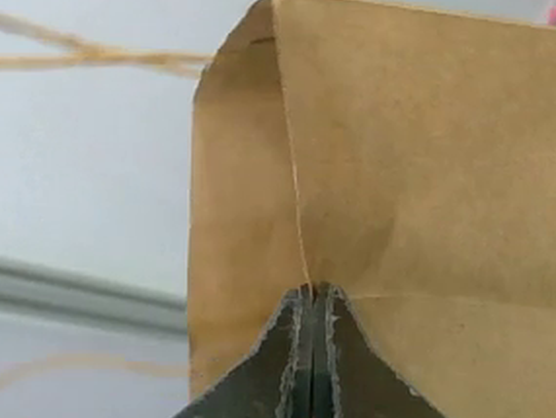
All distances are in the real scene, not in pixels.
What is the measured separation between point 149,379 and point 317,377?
562 mm

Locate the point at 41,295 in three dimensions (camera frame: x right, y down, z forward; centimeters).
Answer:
(-18.4, 6.8, 60.8)

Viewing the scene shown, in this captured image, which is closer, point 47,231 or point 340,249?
point 340,249

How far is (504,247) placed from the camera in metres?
0.165

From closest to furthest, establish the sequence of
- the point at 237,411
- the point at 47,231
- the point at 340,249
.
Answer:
1. the point at 237,411
2. the point at 340,249
3. the point at 47,231

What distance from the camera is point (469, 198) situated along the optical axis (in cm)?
16.2

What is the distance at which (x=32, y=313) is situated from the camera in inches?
23.78

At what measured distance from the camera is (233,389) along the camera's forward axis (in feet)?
0.307

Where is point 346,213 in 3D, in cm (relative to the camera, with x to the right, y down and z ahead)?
(1.4, 0.1, 15.7)

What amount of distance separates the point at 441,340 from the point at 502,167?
0.040 metres

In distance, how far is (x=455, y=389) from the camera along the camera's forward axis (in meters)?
0.167

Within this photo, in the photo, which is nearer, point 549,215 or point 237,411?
point 237,411

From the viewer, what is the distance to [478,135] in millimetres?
160

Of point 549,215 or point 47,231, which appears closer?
point 549,215

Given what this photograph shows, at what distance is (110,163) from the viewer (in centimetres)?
58.9

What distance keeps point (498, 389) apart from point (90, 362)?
0.489 meters

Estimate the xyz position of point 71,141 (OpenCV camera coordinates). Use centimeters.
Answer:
(-14.9, -4.9, 56.4)

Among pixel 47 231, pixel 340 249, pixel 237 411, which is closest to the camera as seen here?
pixel 237 411

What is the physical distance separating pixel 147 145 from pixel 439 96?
0.454 metres

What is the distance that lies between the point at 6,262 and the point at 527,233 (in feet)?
1.684

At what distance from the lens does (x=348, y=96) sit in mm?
154

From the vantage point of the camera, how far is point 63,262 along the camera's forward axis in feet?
2.087
